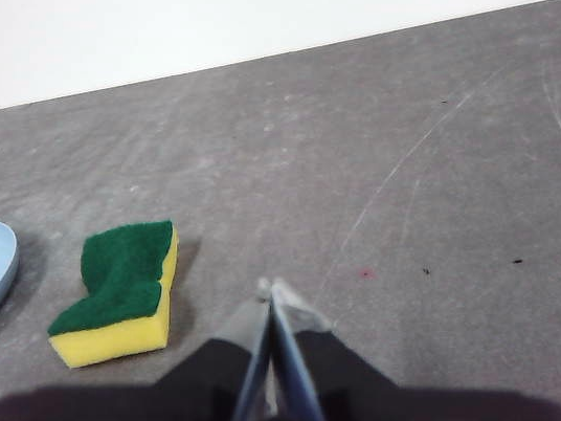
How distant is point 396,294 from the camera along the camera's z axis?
28.8 cm

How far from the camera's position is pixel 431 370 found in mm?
243

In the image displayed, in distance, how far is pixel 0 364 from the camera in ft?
1.019

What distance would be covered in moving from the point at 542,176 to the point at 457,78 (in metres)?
0.215

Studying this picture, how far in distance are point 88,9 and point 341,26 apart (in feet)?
1.310

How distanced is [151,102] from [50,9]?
23.8 cm

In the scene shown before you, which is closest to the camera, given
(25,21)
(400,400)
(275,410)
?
(400,400)

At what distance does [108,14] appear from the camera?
2.434 feet

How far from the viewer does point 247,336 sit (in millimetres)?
97

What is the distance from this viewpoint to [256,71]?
0.712 meters

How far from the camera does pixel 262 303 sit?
115mm

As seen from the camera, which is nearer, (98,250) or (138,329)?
(138,329)

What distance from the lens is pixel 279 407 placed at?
4.19 inches

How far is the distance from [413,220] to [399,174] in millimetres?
65

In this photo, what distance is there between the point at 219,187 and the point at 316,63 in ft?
1.073

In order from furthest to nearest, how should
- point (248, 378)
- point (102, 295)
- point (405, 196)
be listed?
point (405, 196)
point (102, 295)
point (248, 378)

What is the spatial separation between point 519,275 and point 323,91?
14.48 inches

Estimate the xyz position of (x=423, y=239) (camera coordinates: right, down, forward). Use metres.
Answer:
(0.097, 0.020, 0.323)

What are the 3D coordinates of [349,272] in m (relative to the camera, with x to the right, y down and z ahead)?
(0.045, 0.041, 0.312)

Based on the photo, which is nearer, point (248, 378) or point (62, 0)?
point (248, 378)

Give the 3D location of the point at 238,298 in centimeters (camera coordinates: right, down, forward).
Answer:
(-2.8, 5.9, 31.5)

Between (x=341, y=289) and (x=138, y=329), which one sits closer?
(x=138, y=329)

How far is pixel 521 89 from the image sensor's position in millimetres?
473
